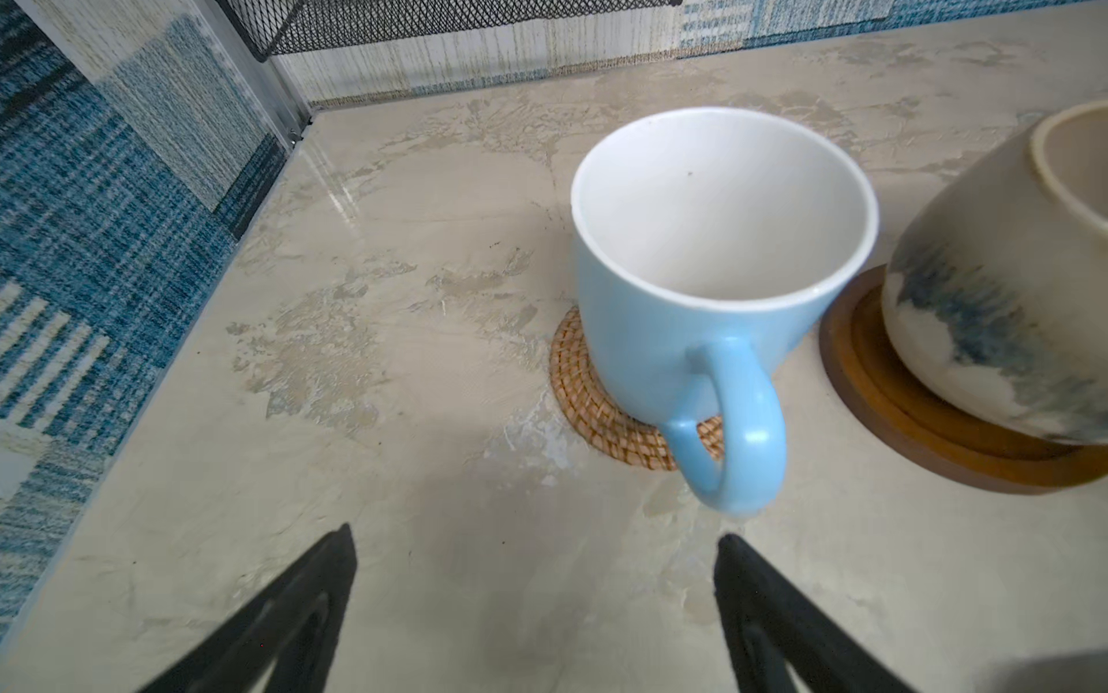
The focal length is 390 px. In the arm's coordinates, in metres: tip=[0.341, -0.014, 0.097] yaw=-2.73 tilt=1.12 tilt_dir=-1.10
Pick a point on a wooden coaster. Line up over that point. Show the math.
Wooden coaster: pixel (959, 446)
Spot straight below the gripper: (563, 592)
Gap right in the image ≈ 0.165 m
Gap up in the image ≈ 0.043 m
Image right, in the arm's axes = (cos(yaw), sin(yaw)) = (cos(-2.73), sin(-2.73)) = (-0.916, -0.400)
Image up, in the arm's axes = (-sin(yaw), cos(yaw)) = (0.400, -0.916)
Move = gap right × image right + gap up × image up = 0.165 × (-0.916, -0.400) + 0.043 × (0.400, -0.916) = (-0.134, -0.105) m
Target = tip + move = (0.341, -0.014) + (-0.134, -0.105) = (0.207, -0.119) m
Length of the move = √((-0.134)² + (-0.105)²) = 0.170 m
Lined up to begin with (within 0.02 m)? 0.170 ≥ 0.02, so no
